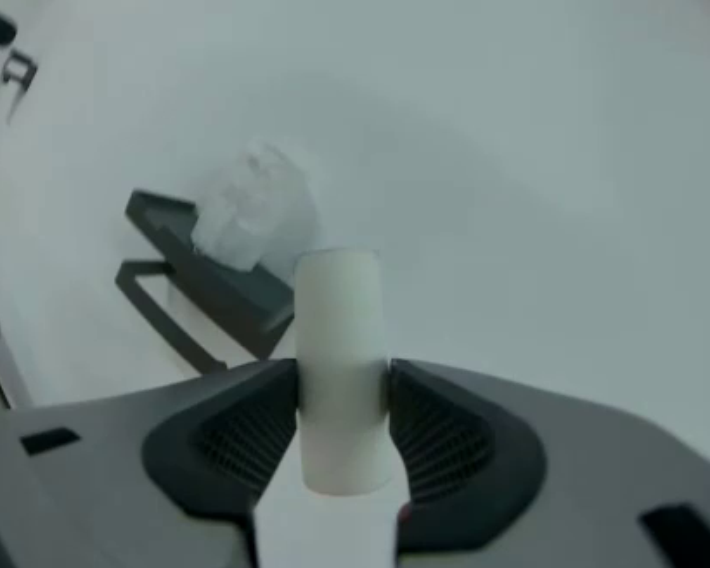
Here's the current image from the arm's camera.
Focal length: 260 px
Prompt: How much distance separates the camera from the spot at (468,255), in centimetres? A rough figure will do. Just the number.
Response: 23

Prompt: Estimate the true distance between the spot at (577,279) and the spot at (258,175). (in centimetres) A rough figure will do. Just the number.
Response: 31

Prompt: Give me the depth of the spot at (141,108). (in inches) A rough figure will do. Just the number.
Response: 10

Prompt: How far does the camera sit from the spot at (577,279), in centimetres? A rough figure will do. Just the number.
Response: 22

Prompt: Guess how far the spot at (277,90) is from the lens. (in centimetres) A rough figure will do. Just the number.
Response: 23

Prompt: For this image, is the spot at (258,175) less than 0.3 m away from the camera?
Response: Yes.

